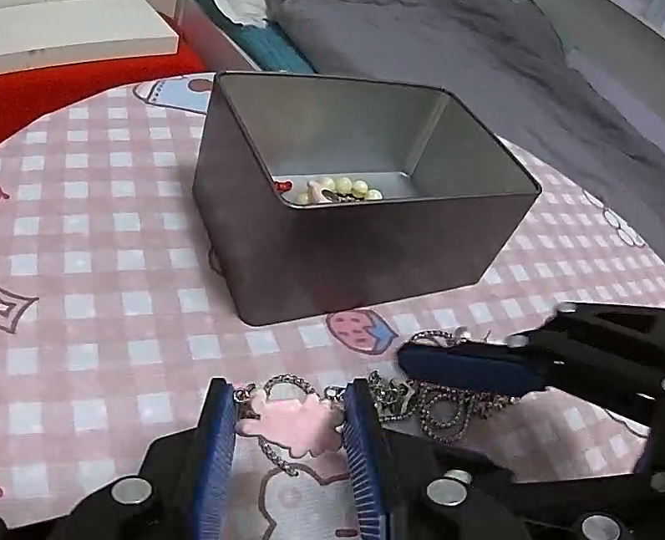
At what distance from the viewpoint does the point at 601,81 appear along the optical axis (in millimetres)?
1522

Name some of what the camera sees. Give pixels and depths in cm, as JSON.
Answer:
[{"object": "pink charm", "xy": [296, 426], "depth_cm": 11.7}, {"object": "tin", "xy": [371, 253], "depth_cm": 20.8}, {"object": "bed", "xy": [413, 11], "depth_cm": 121.5}, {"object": "pink checked cloth", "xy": [87, 303], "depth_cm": 19.2}]

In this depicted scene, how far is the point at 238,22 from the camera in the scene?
1087 mm

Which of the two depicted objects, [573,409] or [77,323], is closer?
[77,323]

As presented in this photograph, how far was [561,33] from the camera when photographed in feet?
5.272

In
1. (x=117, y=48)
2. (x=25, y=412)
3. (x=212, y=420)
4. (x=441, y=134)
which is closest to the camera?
(x=212, y=420)

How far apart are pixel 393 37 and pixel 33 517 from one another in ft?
3.734

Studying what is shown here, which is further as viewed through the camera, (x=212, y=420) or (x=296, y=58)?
(x=296, y=58)

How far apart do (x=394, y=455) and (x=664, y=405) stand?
0.104m

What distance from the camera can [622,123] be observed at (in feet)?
4.018

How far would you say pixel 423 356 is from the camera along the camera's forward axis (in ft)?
0.632

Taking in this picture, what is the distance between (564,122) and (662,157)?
400 millimetres

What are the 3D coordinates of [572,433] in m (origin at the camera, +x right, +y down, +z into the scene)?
(0.120, 0.080, 0.227)

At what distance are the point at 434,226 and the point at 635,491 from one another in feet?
0.435

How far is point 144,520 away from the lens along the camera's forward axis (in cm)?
7.1

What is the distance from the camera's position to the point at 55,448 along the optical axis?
0.149 meters

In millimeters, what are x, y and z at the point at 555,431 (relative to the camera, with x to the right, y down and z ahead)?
(108, 77, 225)

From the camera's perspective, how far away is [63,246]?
205mm
